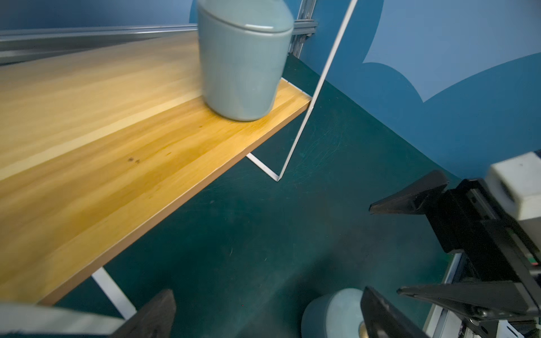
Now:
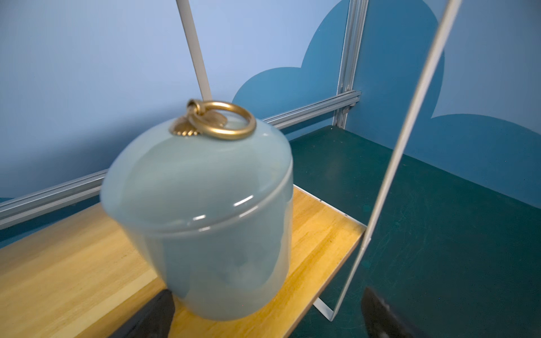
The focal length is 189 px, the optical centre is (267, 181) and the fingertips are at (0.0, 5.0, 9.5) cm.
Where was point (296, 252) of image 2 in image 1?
[275, 100]
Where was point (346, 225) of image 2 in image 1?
[302, 95]
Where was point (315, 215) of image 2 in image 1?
[285, 88]
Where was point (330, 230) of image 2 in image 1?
[293, 96]
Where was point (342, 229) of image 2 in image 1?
[299, 97]
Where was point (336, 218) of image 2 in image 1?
[296, 92]
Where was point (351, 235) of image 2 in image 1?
[304, 100]
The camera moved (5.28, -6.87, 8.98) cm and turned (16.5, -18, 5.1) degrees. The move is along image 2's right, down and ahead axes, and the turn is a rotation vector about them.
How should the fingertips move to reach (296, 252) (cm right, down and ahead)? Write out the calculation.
Match in image 1: (275, 100)
Lens distortion: small, but non-square pixels can throw off triangulation
Depth by eye ≈ 12.8 cm
Right of the camera ≈ 1.9 cm
Down from the camera ≈ 4.5 cm
Offset = (right, down, depth) - fingertips = (1.9, 4.5, 12.8) - (0.0, 5.0, 9.5) = (1.9, -0.5, 3.3) cm
Is that point where the fingertips would close? no
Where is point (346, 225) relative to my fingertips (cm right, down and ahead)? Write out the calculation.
Match in image 1: (302, 95)
Lens distortion: small, but non-square pixels can throw off triangulation
Depth by eye ≈ 14.1 cm
Right of the camera ≈ 5.9 cm
Down from the camera ≈ 3.0 cm
Offset = (right, down, depth) - fingertips = (5.9, 3.0, 14.1) - (0.0, 5.0, 9.5) = (5.9, -2.0, 4.6) cm
Is that point where the fingertips would close? no
